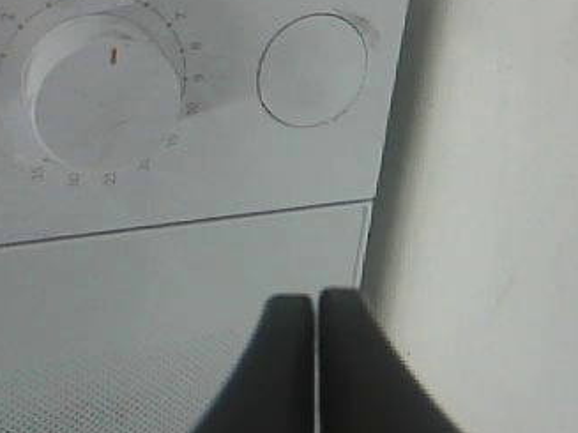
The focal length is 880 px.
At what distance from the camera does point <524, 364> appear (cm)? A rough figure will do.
Point <524, 364> sits about 24 centimetres away.
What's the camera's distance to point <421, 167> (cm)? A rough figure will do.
About 27 centimetres from the camera.
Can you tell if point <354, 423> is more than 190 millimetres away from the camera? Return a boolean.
False
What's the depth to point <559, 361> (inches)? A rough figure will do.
About 9 inches from the camera.
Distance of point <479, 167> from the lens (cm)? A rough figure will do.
About 25 centimetres.
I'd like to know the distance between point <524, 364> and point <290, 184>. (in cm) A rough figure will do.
Roughly 8 centimetres in a straight line.
